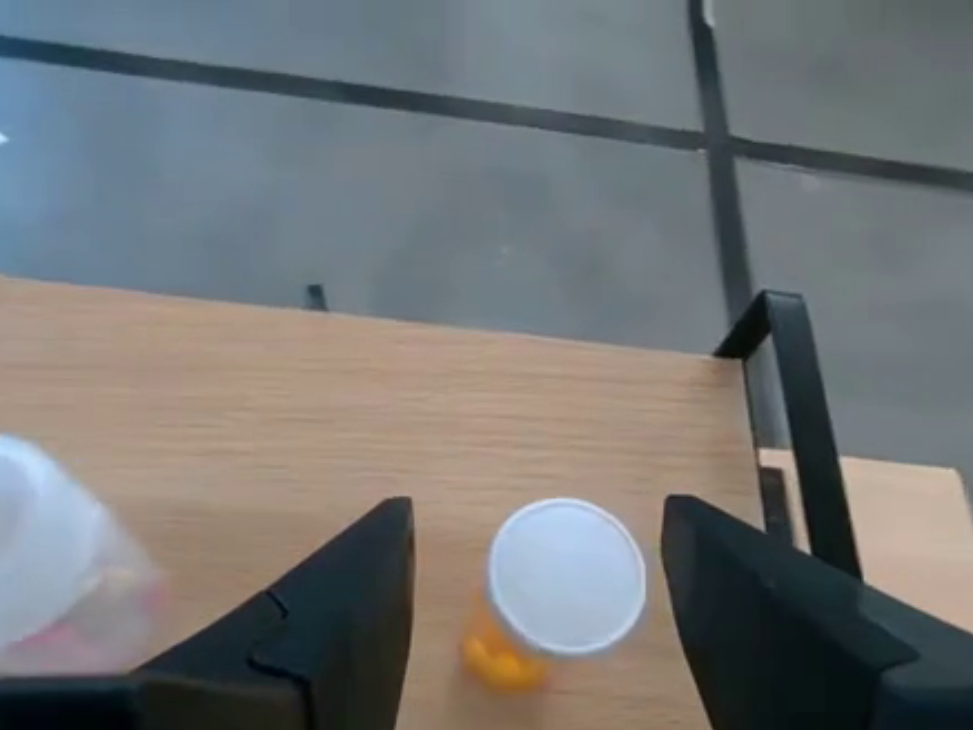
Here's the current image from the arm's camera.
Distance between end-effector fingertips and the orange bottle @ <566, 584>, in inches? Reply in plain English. The gap from the gripper tips to the orange bottle @ <566, 584> is around 0.5 in.
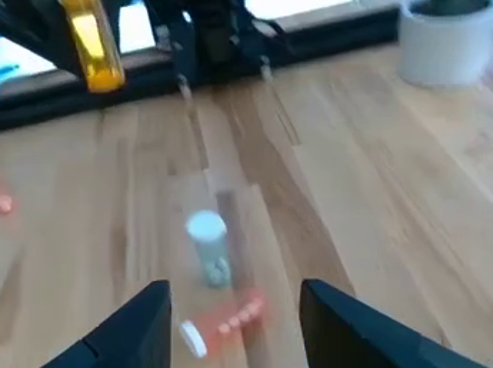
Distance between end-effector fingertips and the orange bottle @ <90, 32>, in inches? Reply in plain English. The gap from the gripper tips to the orange bottle @ <90, 32> is around 8.7 in.
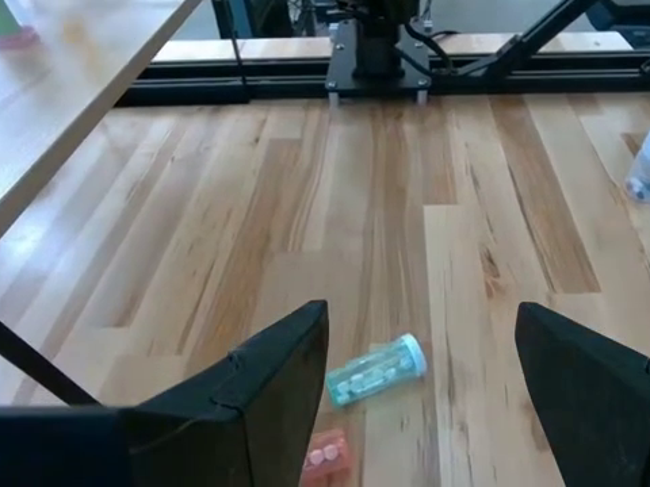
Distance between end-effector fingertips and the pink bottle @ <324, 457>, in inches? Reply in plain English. The gap from the gripper tips to the pink bottle @ <324, 457> is around 7.0 in.
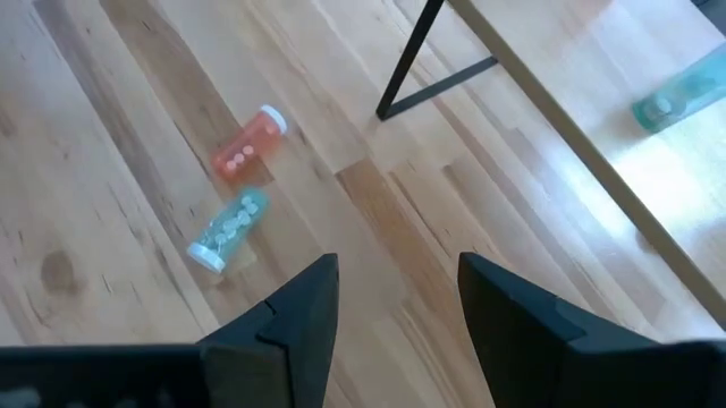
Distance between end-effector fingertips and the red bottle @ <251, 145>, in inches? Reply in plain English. The gap from the gripper tips to the red bottle @ <251, 145> is around 9.1 in.
